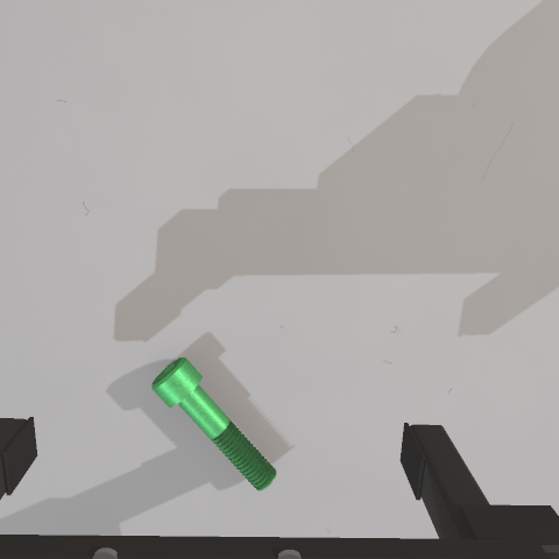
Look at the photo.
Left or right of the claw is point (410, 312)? I'd say right.
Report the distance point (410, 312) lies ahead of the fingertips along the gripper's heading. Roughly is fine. I'd say 4 centimetres.
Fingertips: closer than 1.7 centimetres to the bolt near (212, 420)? no
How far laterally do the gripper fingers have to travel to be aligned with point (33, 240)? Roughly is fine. It comes to 7 centimetres to the left.
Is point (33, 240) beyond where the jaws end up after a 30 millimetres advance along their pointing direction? yes
